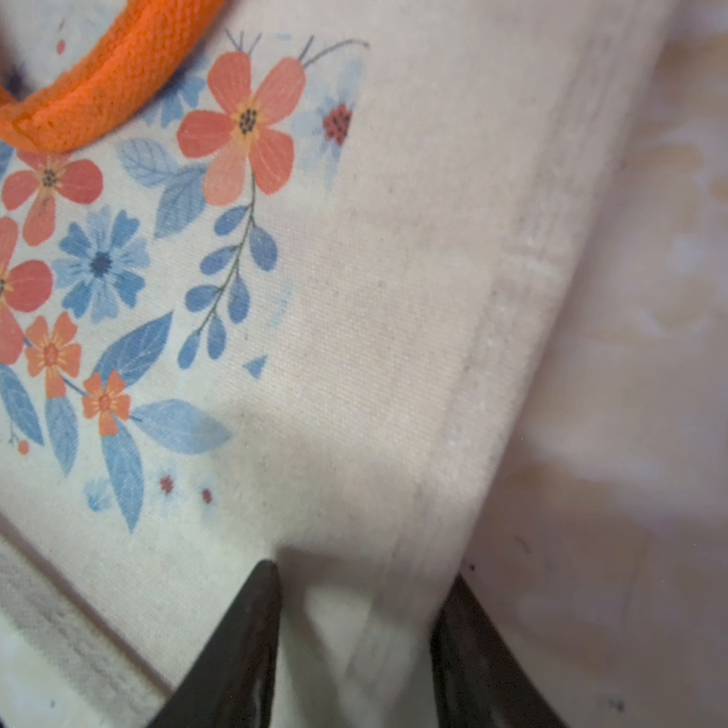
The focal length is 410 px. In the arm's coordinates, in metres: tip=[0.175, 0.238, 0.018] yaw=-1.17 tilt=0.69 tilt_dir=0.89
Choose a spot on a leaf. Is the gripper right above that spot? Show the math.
Leaf: at (171, 420)
Going straight down, the gripper lands at: (356, 582)
Error right in the image ≈ -0.052 m
Error up in the image ≈ 0.034 m
Image right, in the arm's axes = (cos(yaw), sin(yaw)) = (cos(-1.17), sin(-1.17)) = (0.390, -0.921)
Image up, in the arm's axes = (-sin(yaw), cos(yaw)) = (0.921, 0.390)
Move = error right × image right + error up × image up = -0.052 × (0.390, -0.921) + 0.034 × (0.921, 0.390) = (0.011, 0.061) m
New position = tip + move = (0.175, 0.238) + (0.011, 0.061) = (0.186, 0.299) m
Distance to move = √(0.011² + 0.061²) = 0.062 m
Lined up (within 0.02 m)? 0.062 ≥ 0.02, so no
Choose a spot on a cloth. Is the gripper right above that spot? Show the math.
Cloth: at (196, 337)
Going straight down, the gripper lands at: (356, 582)
Error right in the image ≈ -0.043 m
Error up in the image ≈ 0.055 m
Image right, in the arm's axes = (cos(yaw), sin(yaw)) = (cos(-1.17), sin(-1.17)) = (0.390, -0.921)
Image up, in the arm's axes = (-sin(yaw), cos(yaw)) = (0.921, 0.390)
Move = error right × image right + error up × image up = -0.043 × (0.390, -0.921) + 0.055 × (0.921, 0.390) = (0.034, 0.061) m
New position = tip + move = (0.175, 0.238) + (0.034, 0.061) = (0.209, 0.299) m
Distance to move = √(0.034² + 0.061²) = 0.070 m
Lined up (within 0.02 m)? 0.070 ≥ 0.02, so no
